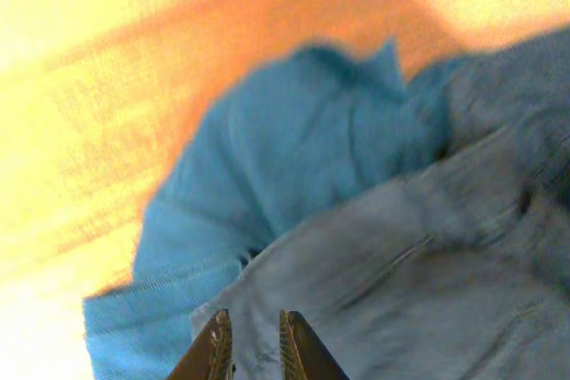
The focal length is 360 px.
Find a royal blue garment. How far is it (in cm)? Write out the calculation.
Pixel: (325, 126)
Endpoints: (86, 326), (399, 71)
Size in pixels = √((399 − 86)² + (326 − 71)²) = 404 px
True size ≈ 24.0 cm
Depth = focal length × true size ÷ size in pixels = 360 × 24.0 ÷ 404 = 21.4 cm
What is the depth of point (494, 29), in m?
0.322
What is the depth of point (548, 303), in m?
0.184
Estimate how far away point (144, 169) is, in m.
0.226
